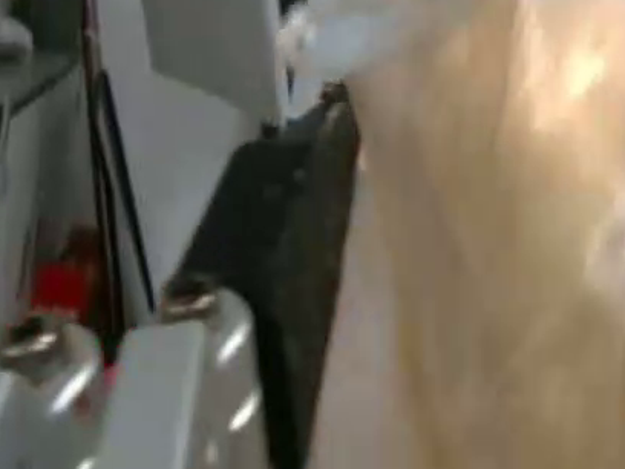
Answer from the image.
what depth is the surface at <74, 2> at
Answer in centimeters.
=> 256.7
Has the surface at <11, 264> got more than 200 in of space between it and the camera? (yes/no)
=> No
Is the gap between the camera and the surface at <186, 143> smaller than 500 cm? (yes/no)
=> Yes
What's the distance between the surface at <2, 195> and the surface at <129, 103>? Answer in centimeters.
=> 102.3
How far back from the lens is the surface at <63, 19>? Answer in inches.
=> 98.6
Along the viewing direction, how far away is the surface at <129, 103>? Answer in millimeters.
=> 2932
